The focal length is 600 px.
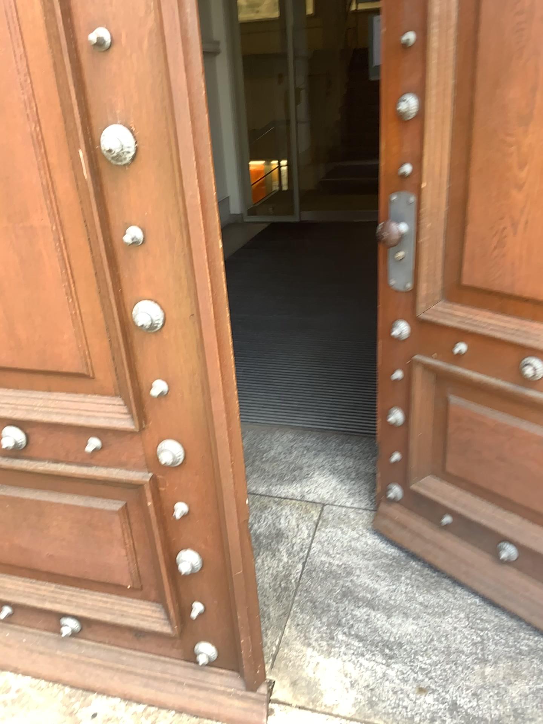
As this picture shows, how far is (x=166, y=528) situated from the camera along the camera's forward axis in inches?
54.0

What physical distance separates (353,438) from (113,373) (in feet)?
5.30

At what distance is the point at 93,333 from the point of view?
1215mm

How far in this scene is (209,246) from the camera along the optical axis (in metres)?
1.01

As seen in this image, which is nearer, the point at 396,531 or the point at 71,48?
the point at 71,48

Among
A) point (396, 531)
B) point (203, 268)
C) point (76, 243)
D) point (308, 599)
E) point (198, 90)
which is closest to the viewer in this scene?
point (198, 90)

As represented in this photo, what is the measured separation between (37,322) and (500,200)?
1.07 metres

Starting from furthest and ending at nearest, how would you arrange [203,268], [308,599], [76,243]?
[308,599], [76,243], [203,268]

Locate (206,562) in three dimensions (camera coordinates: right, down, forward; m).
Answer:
(-0.15, 0.48, 1.38)

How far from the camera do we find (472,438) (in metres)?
1.72

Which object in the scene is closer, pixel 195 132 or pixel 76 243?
pixel 195 132

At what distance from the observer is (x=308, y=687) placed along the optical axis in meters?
1.59

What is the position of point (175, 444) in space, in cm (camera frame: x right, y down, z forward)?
(-20, 19, 126)

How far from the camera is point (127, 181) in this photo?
1.03m

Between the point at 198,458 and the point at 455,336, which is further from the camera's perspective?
the point at 455,336

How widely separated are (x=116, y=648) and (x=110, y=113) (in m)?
1.33

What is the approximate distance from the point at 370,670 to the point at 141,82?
1.52 m

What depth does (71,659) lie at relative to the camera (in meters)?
1.61

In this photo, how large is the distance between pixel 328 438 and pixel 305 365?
0.79 metres

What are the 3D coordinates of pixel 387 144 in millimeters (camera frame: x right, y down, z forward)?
(307, -550, 1582)

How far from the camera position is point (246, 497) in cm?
230

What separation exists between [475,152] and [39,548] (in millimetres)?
1458

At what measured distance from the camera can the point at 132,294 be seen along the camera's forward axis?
1.12 meters
